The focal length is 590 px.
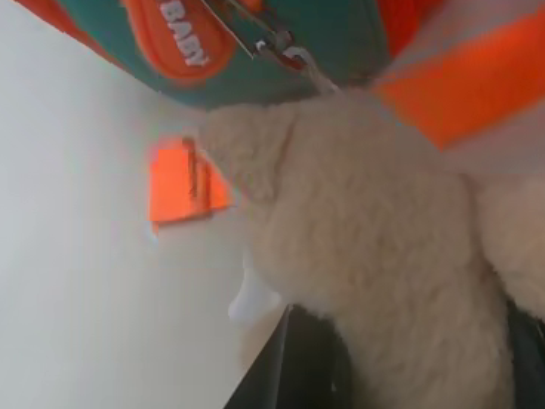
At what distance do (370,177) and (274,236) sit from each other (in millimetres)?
16

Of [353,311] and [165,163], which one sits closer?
[353,311]

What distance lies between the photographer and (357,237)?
7.7 cm

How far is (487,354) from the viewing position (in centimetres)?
7.1

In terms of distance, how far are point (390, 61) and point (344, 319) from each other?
116mm

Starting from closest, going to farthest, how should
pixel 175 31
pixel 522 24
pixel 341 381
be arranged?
pixel 341 381
pixel 175 31
pixel 522 24

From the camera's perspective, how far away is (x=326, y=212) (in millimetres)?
79

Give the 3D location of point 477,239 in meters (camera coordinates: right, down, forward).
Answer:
(0.027, 0.005, 0.076)

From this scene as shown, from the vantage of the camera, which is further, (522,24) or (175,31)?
(522,24)

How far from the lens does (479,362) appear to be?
0.07 m

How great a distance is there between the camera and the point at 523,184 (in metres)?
0.08

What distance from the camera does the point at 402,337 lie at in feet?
0.24

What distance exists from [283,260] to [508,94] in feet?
0.35

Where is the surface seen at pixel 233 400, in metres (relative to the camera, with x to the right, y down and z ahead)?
(-0.005, 0.023, 0.067)

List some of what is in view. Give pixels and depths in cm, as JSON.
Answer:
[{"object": "beige plush charm", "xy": [408, 320], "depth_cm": 7.3}]

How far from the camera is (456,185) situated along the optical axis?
81mm

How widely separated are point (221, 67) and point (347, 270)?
57mm

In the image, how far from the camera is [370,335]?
7.3 cm
